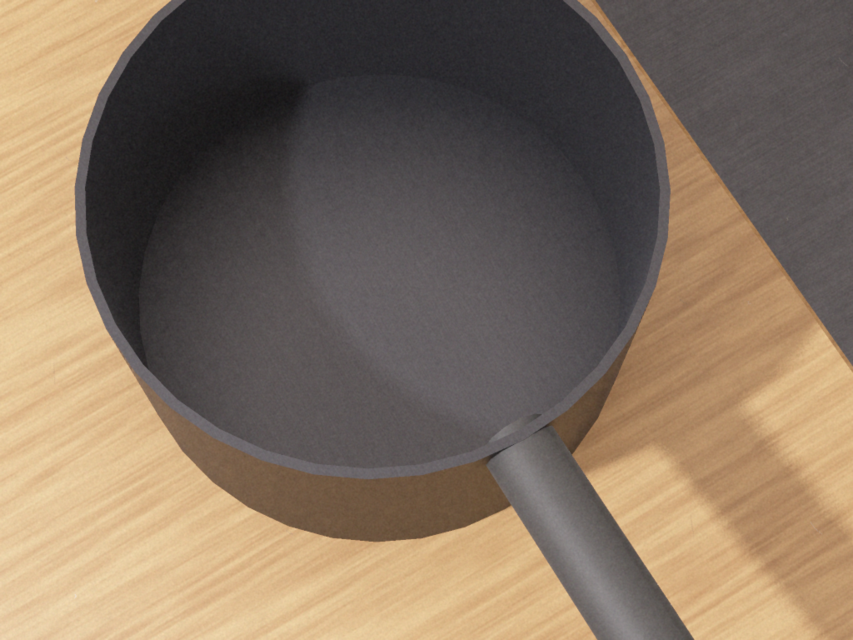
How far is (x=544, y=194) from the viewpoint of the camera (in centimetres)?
65.0

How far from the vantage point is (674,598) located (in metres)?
0.611

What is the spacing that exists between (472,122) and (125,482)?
168 mm

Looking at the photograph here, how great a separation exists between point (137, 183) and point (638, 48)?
0.855m

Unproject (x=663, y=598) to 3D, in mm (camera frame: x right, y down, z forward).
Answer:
(62, 73, 510)

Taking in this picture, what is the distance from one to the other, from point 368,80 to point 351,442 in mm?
128

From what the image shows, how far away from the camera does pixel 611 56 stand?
0.568 meters

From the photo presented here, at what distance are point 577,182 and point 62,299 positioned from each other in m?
0.176

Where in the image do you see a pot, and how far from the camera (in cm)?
(386, 263), 64.2 cm

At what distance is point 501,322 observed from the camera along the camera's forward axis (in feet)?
2.085

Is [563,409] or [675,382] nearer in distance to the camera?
[563,409]

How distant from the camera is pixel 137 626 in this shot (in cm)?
60.8

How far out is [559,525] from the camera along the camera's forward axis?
51.8cm

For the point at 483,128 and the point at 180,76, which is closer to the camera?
the point at 180,76

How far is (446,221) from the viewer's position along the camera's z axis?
0.647 m

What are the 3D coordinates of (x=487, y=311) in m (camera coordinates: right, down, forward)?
(0.020, -0.003, 0.637)

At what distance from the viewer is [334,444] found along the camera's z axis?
62.2 cm
